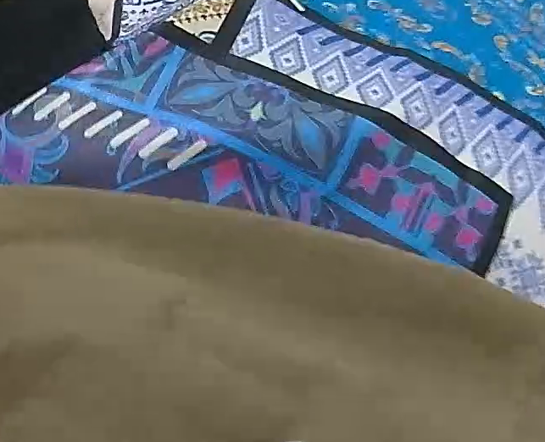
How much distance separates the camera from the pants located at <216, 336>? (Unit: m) 0.135 metres
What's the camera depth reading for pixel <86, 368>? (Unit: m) 0.117 metres
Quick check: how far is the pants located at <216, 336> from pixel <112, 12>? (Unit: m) 0.339 metres
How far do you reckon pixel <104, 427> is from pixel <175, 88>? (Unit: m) 0.116 metres
